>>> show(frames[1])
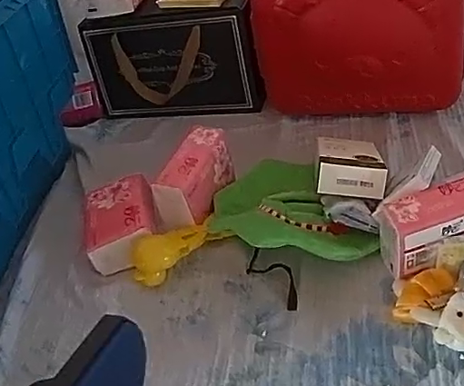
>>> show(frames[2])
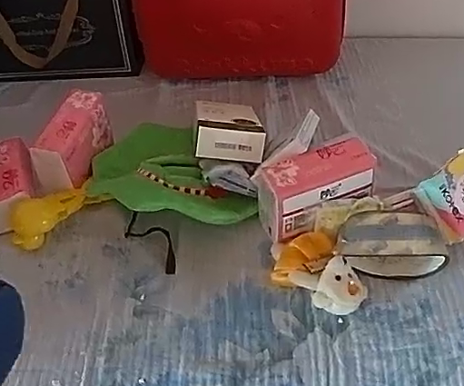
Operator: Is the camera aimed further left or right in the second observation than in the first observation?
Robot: Right
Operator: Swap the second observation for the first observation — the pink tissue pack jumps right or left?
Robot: Right
